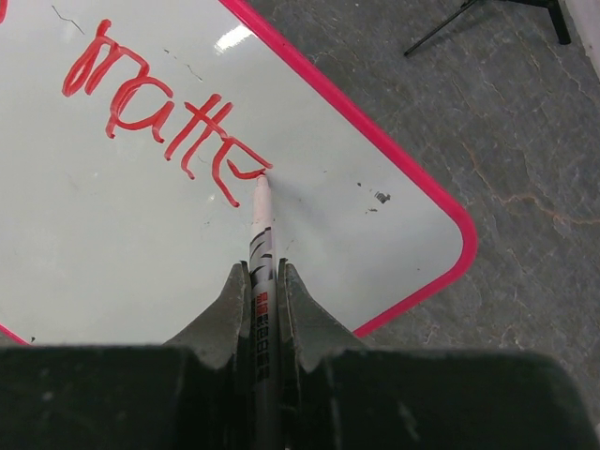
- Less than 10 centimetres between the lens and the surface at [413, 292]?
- no
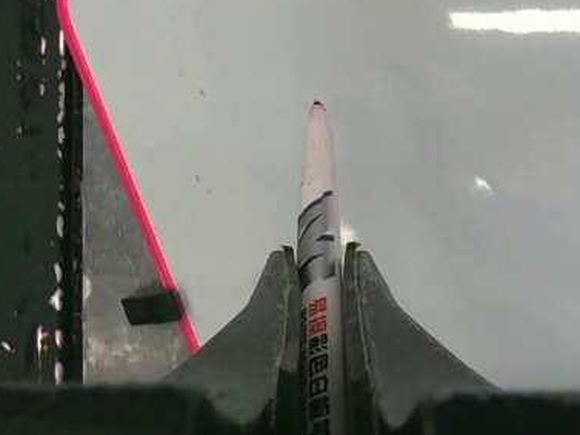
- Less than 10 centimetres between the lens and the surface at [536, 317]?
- no
